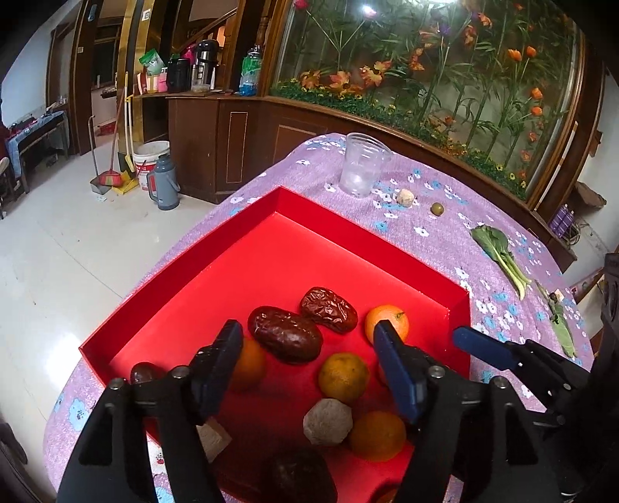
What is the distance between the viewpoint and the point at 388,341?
0.311ft

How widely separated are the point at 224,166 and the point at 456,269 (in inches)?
55.79

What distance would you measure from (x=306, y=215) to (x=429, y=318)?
16.5cm

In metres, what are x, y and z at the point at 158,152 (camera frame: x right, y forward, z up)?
(-1.035, 1.268, 0.742)

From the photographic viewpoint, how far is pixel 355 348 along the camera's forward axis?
0.565 ft

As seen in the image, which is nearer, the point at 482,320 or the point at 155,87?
the point at 482,320

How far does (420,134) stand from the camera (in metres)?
1.068

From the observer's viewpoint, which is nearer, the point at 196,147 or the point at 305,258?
the point at 305,258

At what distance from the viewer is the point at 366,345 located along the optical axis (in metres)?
0.176

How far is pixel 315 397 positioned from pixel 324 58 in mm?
1435

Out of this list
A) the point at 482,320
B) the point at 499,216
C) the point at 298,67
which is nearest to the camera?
the point at 482,320

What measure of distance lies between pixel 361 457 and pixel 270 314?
0.110 metres

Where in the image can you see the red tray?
(366, 235)

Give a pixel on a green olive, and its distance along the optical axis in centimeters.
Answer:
[437, 209], 38.3 centimeters

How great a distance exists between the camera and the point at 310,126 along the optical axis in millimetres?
1154

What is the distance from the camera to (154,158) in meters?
1.233

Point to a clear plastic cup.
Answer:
(362, 166)

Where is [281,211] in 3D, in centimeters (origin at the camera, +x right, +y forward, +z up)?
(-3.0, 25.6, 5.5)

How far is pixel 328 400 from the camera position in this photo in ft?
0.405

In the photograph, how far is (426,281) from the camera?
22.4cm
